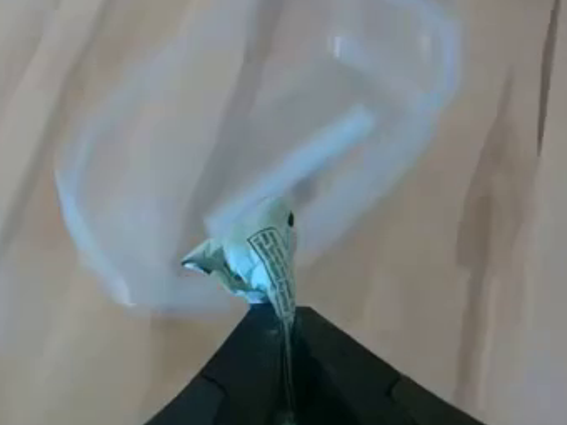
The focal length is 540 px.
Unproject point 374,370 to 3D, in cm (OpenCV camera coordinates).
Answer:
(1.3, 2.2, 7.6)

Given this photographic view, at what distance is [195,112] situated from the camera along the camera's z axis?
0.836ft

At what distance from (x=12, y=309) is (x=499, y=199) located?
20.8 centimetres

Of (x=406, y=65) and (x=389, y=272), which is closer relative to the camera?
(x=389, y=272)

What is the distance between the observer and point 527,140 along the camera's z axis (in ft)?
0.692

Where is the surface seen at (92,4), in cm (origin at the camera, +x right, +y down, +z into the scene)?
(-11.1, -12.1, 30.8)

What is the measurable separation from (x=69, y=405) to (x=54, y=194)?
10.3 centimetres

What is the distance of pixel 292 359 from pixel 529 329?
12.2 centimetres

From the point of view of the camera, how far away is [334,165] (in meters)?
0.222

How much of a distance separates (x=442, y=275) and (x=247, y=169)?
9.1 cm

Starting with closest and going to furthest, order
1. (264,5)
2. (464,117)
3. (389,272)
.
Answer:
(389,272)
(464,117)
(264,5)

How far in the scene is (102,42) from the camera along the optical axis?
292 mm

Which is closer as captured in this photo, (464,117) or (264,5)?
(464,117)

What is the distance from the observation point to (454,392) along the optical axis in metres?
0.179

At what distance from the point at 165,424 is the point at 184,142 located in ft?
0.653

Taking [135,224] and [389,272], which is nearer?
[389,272]

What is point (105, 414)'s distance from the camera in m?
0.201

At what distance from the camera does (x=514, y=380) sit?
0.579 feet

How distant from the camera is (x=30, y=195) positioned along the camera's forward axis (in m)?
0.258

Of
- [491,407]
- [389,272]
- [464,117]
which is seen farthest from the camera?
[464,117]

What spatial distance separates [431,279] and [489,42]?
4.18 inches

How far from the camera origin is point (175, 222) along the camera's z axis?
22.9 cm

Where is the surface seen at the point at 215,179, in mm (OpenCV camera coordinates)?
(-30, -14, 234)
